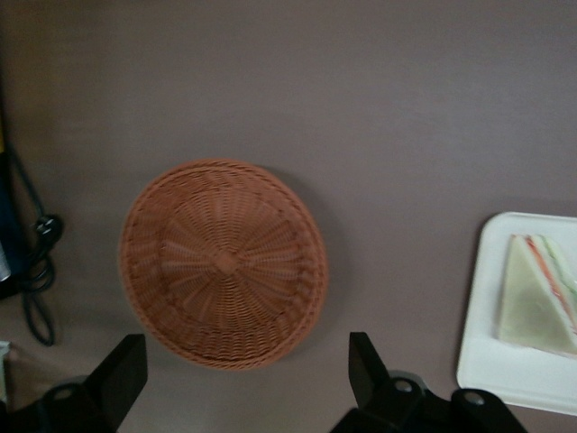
<question>More than 40 centimetres between the camera and the tray @ (482, 361)? (Y/N)</question>
<answer>Y</answer>
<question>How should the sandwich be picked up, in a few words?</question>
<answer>Gently, without squashing it</answer>
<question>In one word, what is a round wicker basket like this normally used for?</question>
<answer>Holding</answer>
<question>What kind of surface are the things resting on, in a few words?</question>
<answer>A plain, smooth greyish surface</answer>
<question>The point at (105, 396) vs the basket @ (224, 262): is the first one nearer the camera? (Y/N)</question>
<answer>Y</answer>
